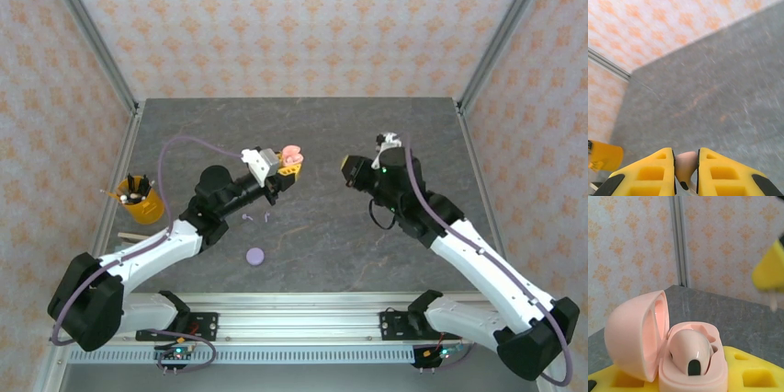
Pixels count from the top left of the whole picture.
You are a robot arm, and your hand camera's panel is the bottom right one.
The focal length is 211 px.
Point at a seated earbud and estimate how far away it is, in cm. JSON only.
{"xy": [689, 350], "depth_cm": 5.7}
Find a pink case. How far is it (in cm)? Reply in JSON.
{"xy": [693, 391], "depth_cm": 5.1}
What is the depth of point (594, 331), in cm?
60.8
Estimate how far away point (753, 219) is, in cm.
66.8
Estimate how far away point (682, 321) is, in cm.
63.1
